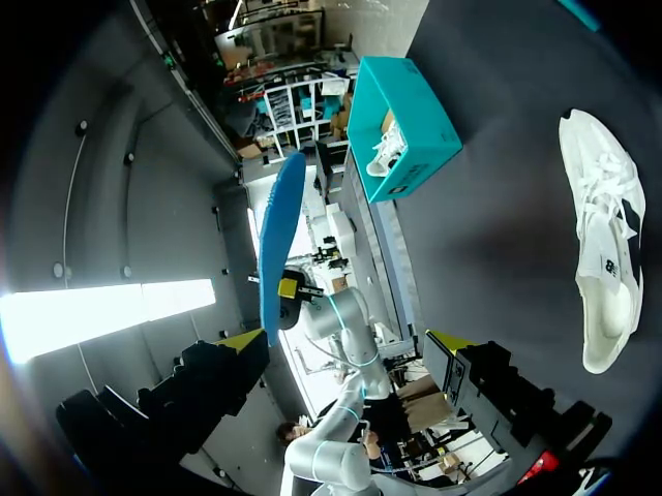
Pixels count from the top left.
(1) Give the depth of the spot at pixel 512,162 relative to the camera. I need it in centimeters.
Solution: The depth is 26.2 centimeters.
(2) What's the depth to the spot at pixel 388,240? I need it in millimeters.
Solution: Roughly 1268 millimeters.
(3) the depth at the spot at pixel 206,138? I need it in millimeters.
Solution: Its depth is about 2952 millimeters.
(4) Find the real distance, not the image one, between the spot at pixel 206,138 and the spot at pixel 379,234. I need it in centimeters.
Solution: 380.0 centimeters
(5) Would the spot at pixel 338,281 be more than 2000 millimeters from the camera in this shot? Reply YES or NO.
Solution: YES
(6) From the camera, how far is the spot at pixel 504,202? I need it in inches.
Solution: 12.3 inches, roughly.
